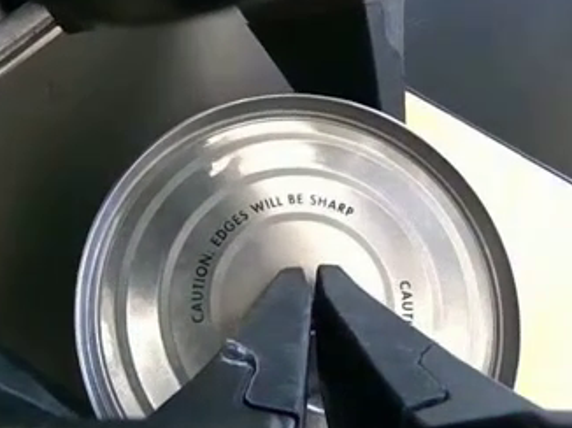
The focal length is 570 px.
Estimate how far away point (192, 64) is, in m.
0.190
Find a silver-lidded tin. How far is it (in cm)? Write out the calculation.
Location: (290, 181)
Opposite edges: (81, 267), (493, 230)
Apparent size = √((493 − 81)² + (267 − 230)²) = 414 px
Actual size ≈ 8.2 cm
Depth = focal length × actual size / apparent size = 570 × 8.2 / 414 = 11.3 cm
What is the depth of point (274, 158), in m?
0.114
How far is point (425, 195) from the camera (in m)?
0.117
